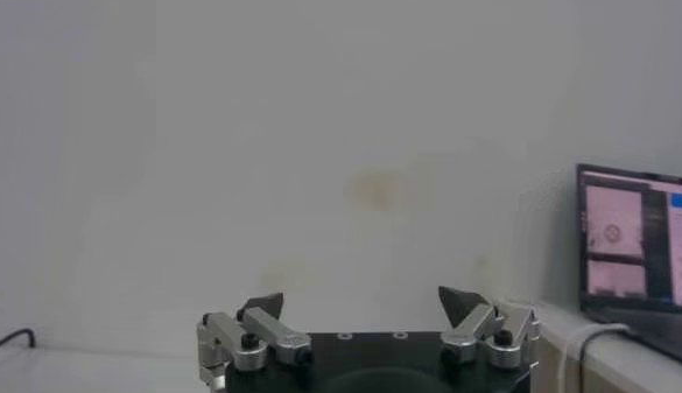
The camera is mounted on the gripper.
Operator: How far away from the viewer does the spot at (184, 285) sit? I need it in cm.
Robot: About 63.2cm
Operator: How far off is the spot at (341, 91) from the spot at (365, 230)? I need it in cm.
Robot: About 24.2cm
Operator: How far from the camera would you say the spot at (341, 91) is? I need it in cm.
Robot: About 66.4cm
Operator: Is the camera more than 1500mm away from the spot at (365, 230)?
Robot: Nope
